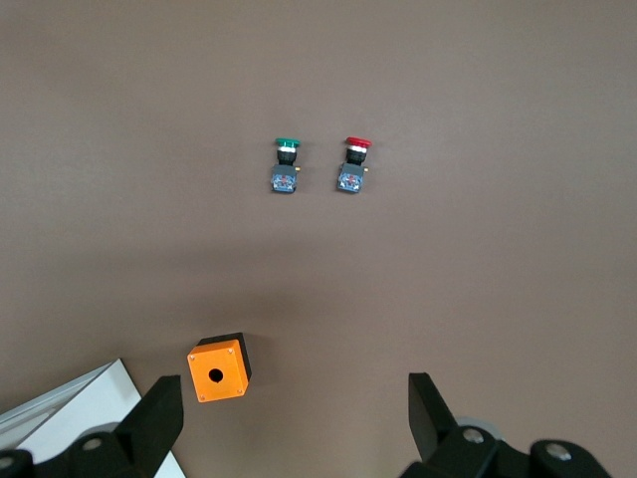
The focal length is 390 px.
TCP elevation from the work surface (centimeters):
44.8
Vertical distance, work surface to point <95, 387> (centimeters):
8.5
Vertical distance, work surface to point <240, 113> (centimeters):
0.0
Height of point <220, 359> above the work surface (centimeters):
6.2
